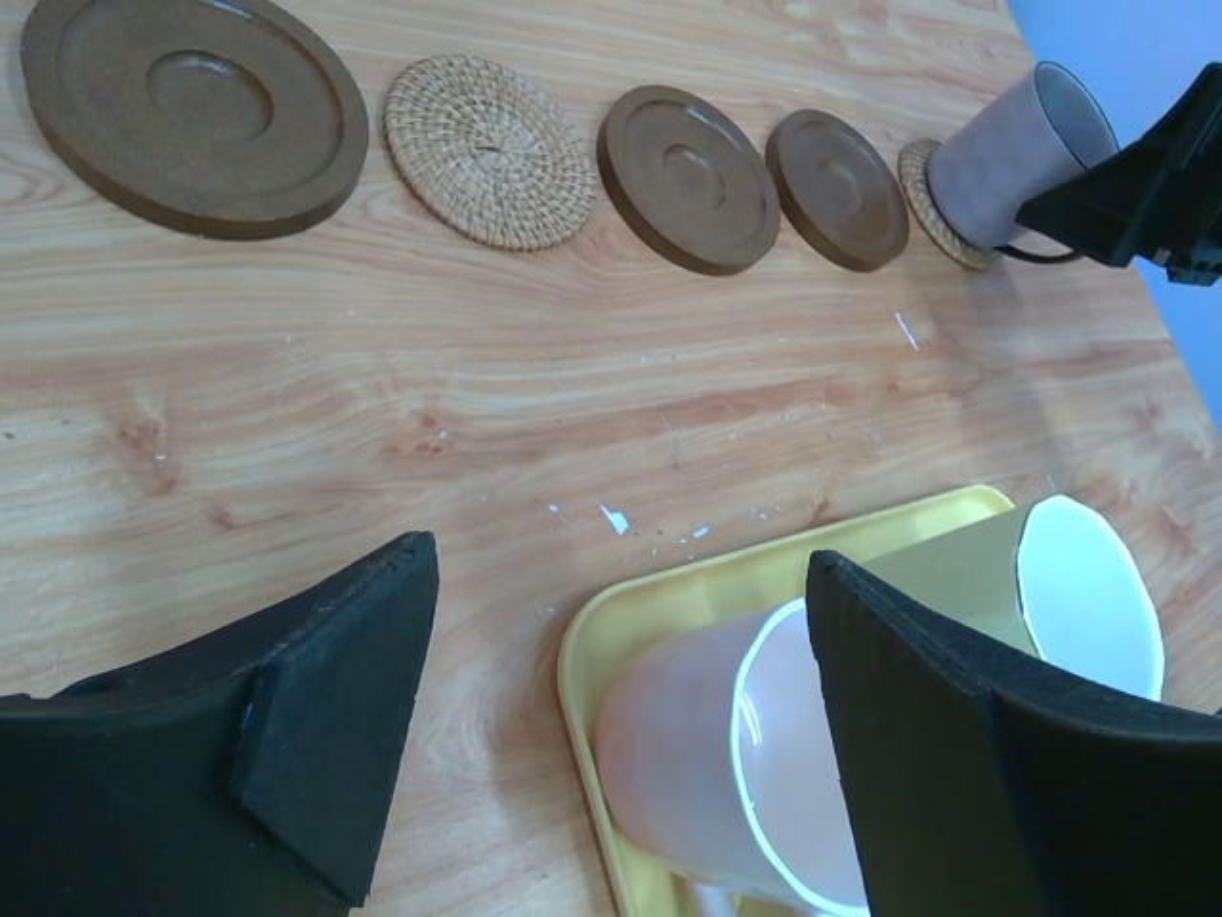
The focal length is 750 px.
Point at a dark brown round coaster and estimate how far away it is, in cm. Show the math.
Location: (684, 176)
Opposite edges: (614, 108), (761, 255)
Apparent size = √((761 − 614)² + (255 − 108)²) = 208 px
Actual size ≈ 10.6 cm
Depth = focal length × actual size / apparent size = 750 × 10.6 / 208 = 38.2 cm
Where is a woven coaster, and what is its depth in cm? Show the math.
Location: (485, 148)
Opposite edges: (406, 69), (572, 235)
Apparent size = √((572 − 406)² + (235 − 69)²) = 235 px
Actual size ≈ 10.0 cm
Depth = focal length × actual size / apparent size = 750 × 10.0 / 235 = 31.9 cm
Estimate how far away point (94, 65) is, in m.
0.251
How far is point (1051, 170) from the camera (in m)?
0.447
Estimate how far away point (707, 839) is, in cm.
20.7
